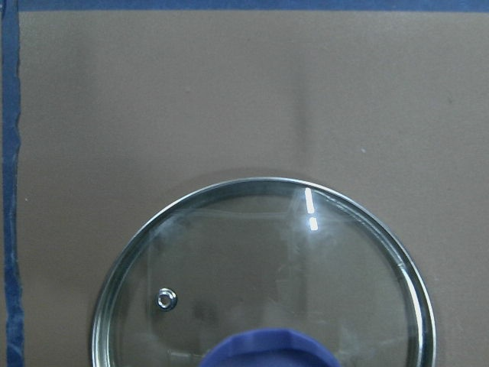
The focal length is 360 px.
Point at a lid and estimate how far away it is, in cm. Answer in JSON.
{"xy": [248, 254], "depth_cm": 18.5}
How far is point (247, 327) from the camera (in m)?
0.186
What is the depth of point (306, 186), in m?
0.185
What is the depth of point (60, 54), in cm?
18.3
